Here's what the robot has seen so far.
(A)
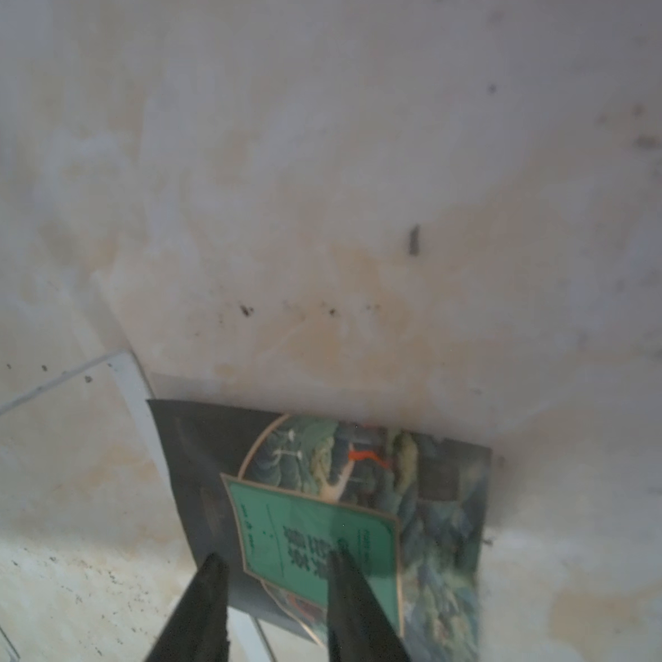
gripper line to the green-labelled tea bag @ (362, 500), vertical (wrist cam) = up by 1.2 centimeters
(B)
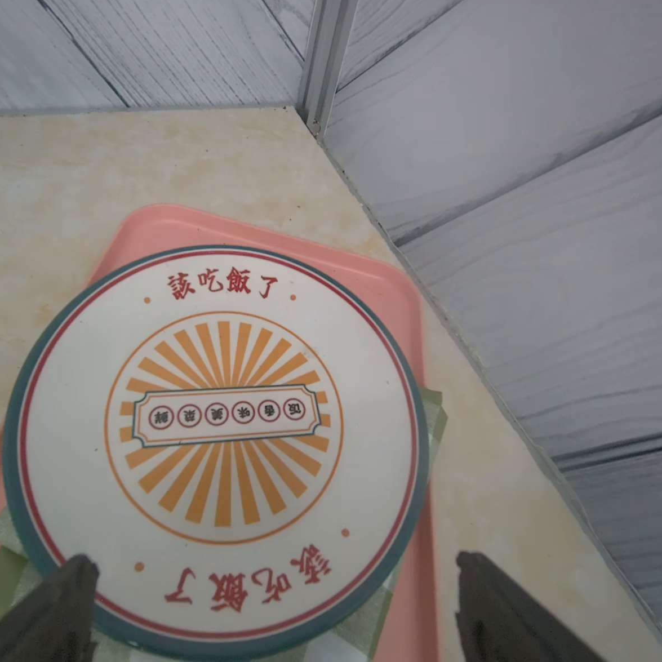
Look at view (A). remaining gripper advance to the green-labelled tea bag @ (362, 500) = 0.7 centimeters
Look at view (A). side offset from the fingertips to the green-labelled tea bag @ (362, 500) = right by 2.0 centimeters
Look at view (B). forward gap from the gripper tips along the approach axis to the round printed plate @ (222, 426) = 8.8 centimeters
